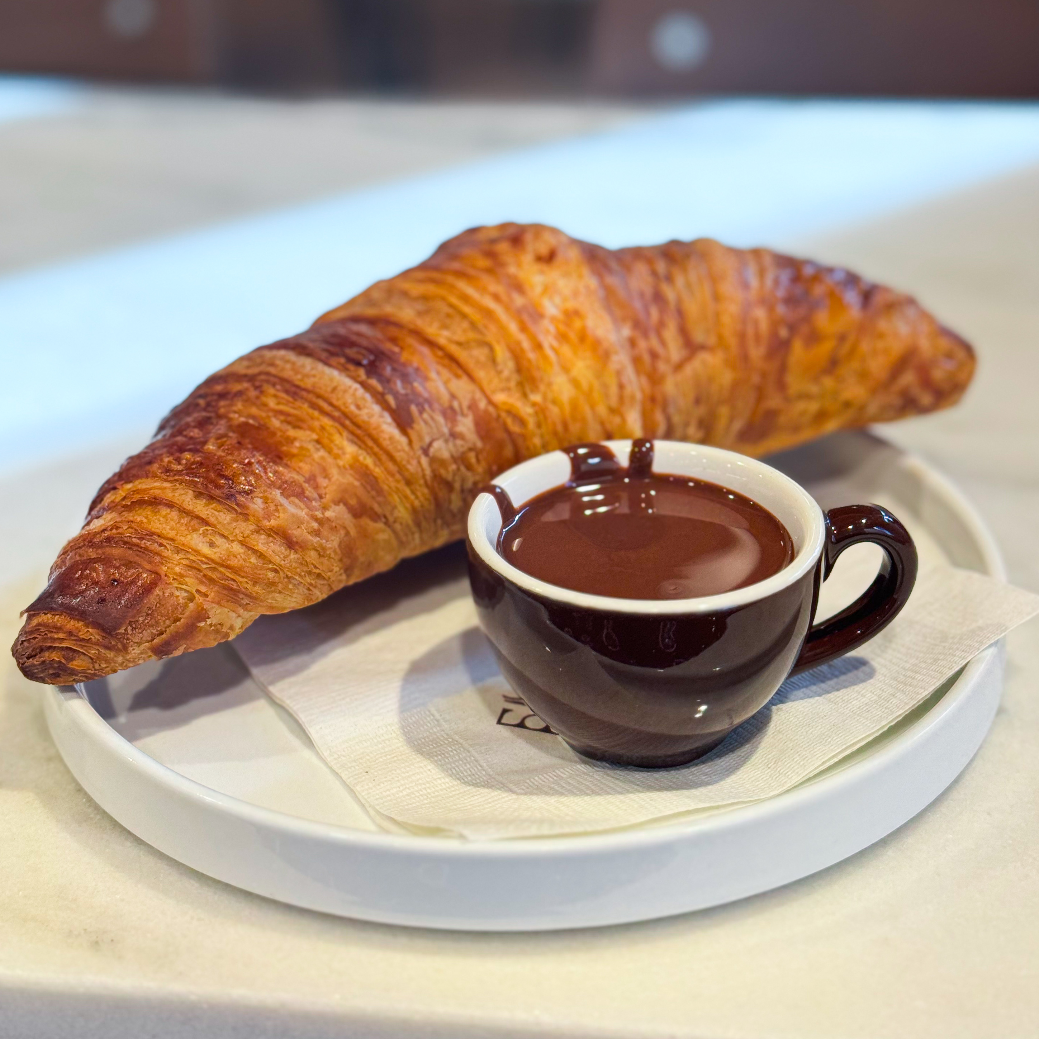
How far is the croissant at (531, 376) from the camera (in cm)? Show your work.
Opposite edges: (12, 647), (966, 345)
Physical span ≈ 25.6 cm
Apparent span = √((966 − 12)² + (647 − 345)²) = 1001 px
Focal length ≈ 1230 px
Distance = focal length × physical span / apparent span = 1230 × 25.6 / 1001 = 31.5 cm
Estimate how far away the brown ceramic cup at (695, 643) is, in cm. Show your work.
Opposite edges: (469, 578), (915, 578)
Physical span ≈ 8.6 cm
Apparent span = 915 − 469 = 446 px
Distance = focal length × physical span / apparent span = 1230 × 8.6 / 446 = 23.7 cm
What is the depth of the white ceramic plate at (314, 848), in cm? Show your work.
Opposite edges: (137, 837), (1000, 553)
Physical span ≈ 16.4 cm
Apparent span = √((1000 − 137)² + (837 − 553)²) = 909 px
Distance = focal length × physical span / apparent span = 1230 × 16.4 / 909 = 22.2 cm
